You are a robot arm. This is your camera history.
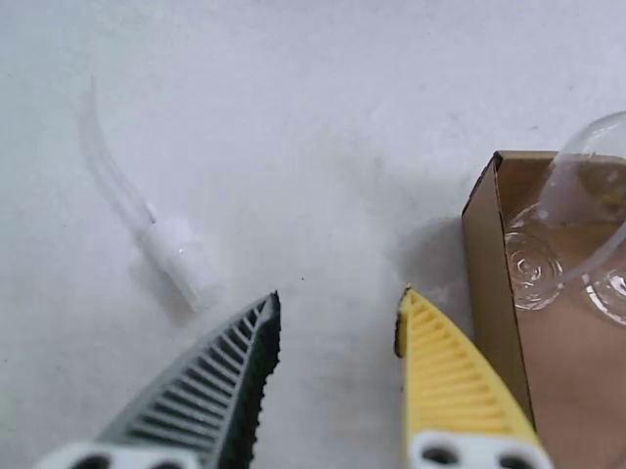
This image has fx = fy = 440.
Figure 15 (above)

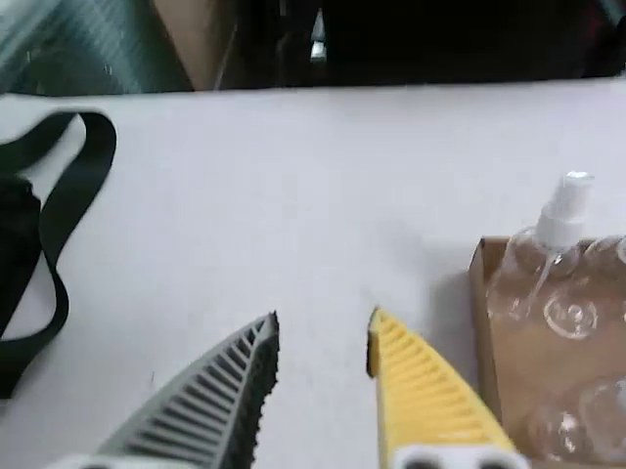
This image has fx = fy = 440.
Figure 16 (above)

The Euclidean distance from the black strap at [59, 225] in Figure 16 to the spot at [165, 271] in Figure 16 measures 0.105m.
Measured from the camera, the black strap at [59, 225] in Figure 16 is 0.383m away.
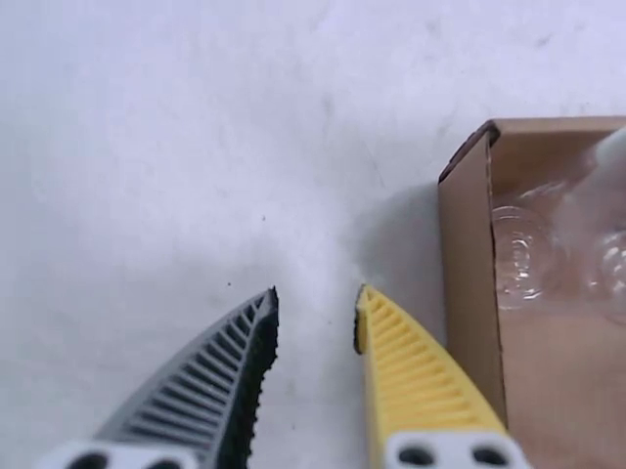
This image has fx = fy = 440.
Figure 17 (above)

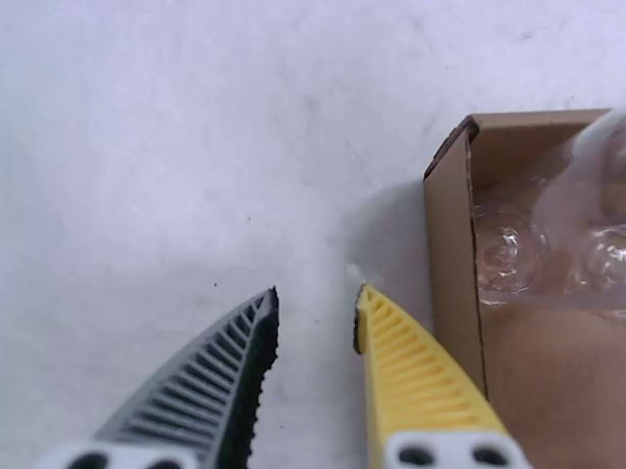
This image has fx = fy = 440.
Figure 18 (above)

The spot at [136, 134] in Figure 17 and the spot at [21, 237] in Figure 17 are 0.052m apart.
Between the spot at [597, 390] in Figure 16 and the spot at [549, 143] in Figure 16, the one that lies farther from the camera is the spot at [549, 143] in Figure 16.
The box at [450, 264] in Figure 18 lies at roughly 0.129m from the camera.
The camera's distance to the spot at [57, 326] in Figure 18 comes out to 0.148m.
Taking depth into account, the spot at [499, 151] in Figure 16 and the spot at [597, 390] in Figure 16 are 0.208m apart.
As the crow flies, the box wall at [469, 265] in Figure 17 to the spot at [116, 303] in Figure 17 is 0.113m.
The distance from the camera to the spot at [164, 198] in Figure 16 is 0.401m.
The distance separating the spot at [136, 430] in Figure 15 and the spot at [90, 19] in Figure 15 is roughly 0.249m.
